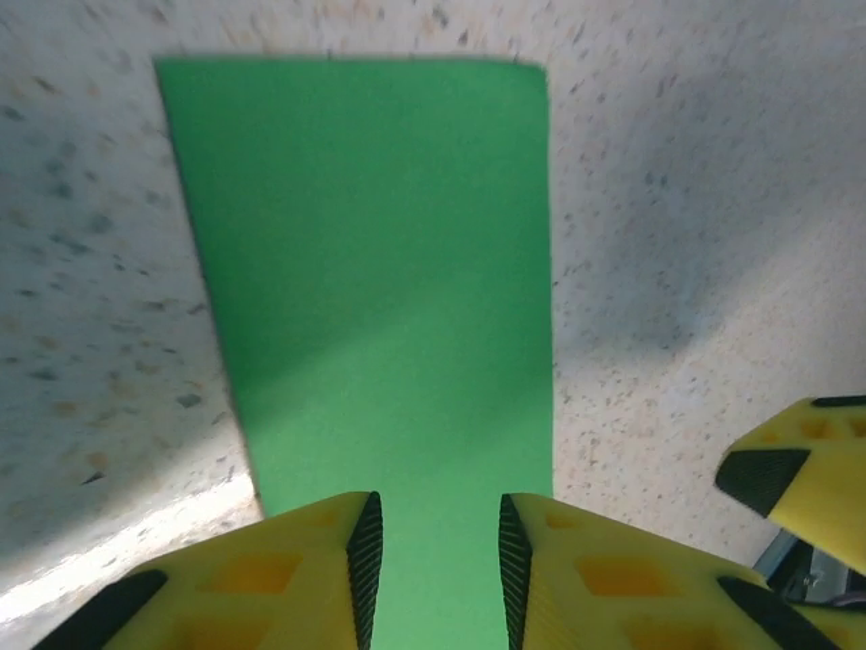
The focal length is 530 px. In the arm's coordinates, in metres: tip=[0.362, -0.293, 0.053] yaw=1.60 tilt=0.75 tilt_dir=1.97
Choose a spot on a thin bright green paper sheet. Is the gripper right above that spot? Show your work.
Thin bright green paper sheet: pixel (368, 195)
Going straight down, the gripper lands at: (330, 443)
Offset right in the image: about 0.012 m
Offset up in the image: about 0.057 m
Image right, in the arm's axes = (cos(yaw), sin(yaw)) = (cos(1.60), sin(1.60)) = (-0.029, 1.000)
Image up, in the arm's axes = (-sin(yaw), cos(yaw)) = (-1.000, -0.029)
Move = offset right * image right + offset up * image up = 0.012 * (-0.029, 1.000) + 0.057 * (-1.000, -0.029) = (-0.057, 0.010) m
Goal = tip + move = (0.362, -0.293) + (-0.057, 0.010) = (0.305, -0.283) m
Distance to move = sqrt((-0.057)^2 + 0.010^2) = 0.058 m
Lined up (within 0.02 m)? 0.058 >= 0.02, so no
